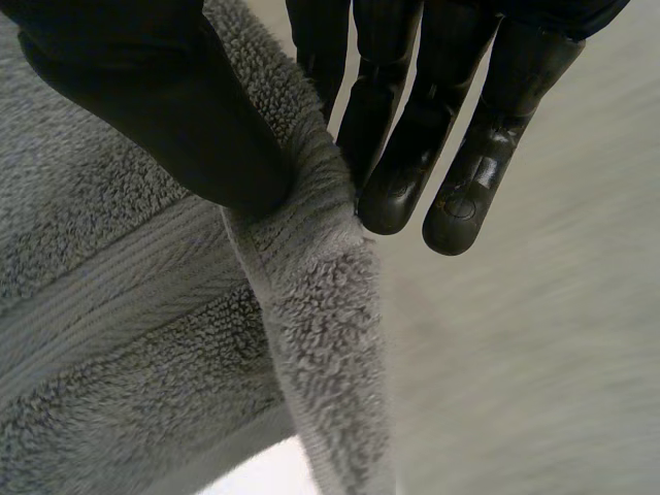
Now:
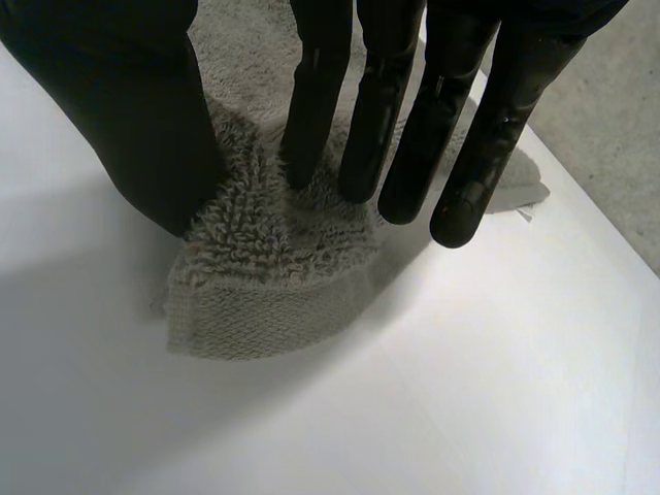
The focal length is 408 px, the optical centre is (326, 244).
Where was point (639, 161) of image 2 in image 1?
[409, 349]
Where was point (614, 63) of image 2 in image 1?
[403, 263]
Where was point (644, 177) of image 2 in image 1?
[410, 364]
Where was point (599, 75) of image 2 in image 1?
[392, 269]
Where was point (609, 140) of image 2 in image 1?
[391, 325]
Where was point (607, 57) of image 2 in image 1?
[400, 256]
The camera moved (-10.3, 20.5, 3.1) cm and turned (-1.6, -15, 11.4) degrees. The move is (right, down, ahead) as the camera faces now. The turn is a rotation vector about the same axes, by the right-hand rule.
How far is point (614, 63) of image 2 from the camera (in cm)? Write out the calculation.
Same point in image 1: (403, 263)
Lens distortion: small
With the camera's turn undone = (403, 263) rotated by (1.6, 15, -11.4) degrees = (523, 225)
Disparity in y = 225 - 63 = 162 px
Pixels from centre = 225 - 244 = -19 px
Depth = (focal length × move down - pixels from centre × move ahead) / disparity = (408 × 20.5 - (-19) × 3.1) / 162 = (8364 - (-58.9)) / 162 = 8422.9 / 162 = 52.0 cm
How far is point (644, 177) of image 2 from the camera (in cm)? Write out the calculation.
Same point in image 1: (410, 364)
Lens distortion: small
With the camera's turn undone = (410, 364) rotated by (1.6, 15, -11.4) degrees = (553, 331)
Disparity in y = 331 - 177 = 154 px
Pixels from centre = 331 - 244 = 87 px
Depth = (focal length × move down - pixels from centre × move ahead) / disparity = (408 × 20.5 - 87 × 3.1) / 154 = (8364 - 269.7) / 154 = 8094.3 / 154 = 52.6 cm
